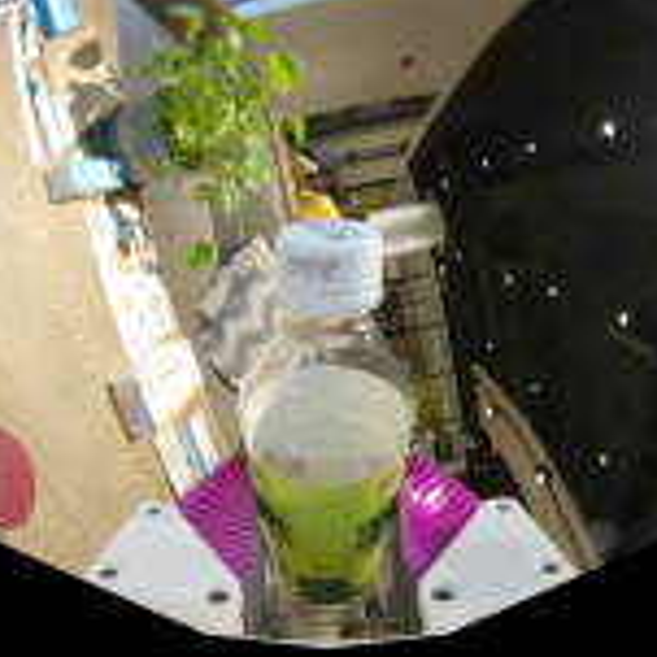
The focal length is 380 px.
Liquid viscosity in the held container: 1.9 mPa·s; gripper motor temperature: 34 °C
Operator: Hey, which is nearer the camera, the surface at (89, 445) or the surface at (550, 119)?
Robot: surface at (89, 445)
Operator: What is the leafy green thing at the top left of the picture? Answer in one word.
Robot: Plant
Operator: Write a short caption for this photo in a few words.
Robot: Gripper holding a drink bottle
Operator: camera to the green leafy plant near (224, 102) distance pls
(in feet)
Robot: 1.3
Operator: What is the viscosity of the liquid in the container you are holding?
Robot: The liquid's viscosity is 1.9 mPa·s.
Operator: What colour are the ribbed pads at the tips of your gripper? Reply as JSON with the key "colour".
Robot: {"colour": "magenta"}
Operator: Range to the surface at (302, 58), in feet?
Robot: 6.4
